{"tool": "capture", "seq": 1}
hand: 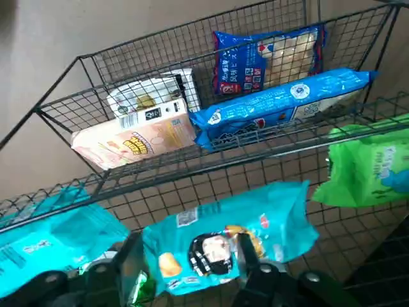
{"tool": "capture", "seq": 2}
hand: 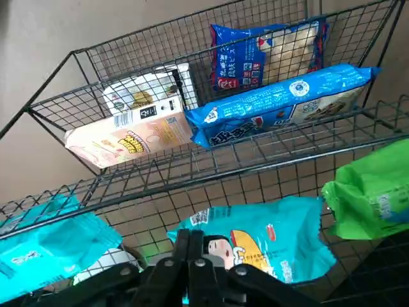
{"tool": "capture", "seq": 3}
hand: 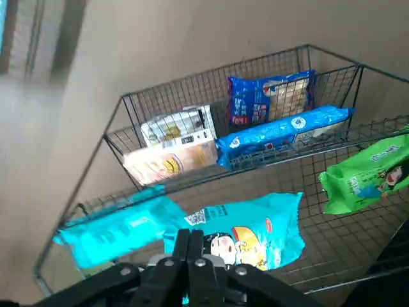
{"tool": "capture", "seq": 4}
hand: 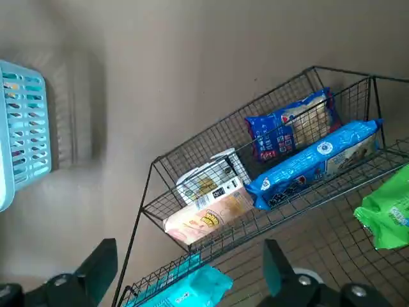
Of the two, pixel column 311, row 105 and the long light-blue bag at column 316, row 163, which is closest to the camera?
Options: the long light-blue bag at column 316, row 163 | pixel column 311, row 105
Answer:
the long light-blue bag at column 316, row 163
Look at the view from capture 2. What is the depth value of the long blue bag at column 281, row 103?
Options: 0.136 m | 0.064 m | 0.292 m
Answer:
0.292 m
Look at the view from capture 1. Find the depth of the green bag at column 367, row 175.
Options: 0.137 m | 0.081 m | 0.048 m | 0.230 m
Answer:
0.137 m
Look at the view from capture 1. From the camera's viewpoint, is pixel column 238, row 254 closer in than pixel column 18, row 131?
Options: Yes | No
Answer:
Yes
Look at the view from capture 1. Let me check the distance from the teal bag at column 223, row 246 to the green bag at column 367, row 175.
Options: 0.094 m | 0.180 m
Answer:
0.094 m
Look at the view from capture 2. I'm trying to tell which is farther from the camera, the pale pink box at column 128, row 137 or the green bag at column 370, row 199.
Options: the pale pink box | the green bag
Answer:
the pale pink box
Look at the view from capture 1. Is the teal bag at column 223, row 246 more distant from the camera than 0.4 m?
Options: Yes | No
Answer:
No
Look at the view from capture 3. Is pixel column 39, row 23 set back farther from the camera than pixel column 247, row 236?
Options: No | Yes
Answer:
Yes
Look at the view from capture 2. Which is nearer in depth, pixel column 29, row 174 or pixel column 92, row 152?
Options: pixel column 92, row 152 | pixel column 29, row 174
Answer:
pixel column 92, row 152
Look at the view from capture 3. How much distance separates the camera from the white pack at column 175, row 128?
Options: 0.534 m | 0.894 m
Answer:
0.534 m
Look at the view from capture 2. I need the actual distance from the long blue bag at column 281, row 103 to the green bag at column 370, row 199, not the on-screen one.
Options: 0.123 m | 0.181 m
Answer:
0.181 m
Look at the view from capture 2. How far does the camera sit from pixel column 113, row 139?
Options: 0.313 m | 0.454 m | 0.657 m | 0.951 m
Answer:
0.313 m
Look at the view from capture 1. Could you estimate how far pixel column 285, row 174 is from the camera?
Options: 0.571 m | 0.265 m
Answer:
0.571 m
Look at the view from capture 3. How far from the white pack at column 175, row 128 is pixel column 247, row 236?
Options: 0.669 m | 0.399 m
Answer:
0.399 m
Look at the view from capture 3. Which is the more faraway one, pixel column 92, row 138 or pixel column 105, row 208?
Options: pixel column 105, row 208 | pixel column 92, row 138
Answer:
pixel column 92, row 138
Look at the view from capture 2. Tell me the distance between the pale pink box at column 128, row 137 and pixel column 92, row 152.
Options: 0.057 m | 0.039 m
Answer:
0.057 m
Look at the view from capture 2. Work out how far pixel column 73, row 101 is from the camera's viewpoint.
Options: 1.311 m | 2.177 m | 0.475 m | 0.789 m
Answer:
0.475 m
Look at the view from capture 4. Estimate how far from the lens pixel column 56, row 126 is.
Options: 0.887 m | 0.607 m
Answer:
0.607 m
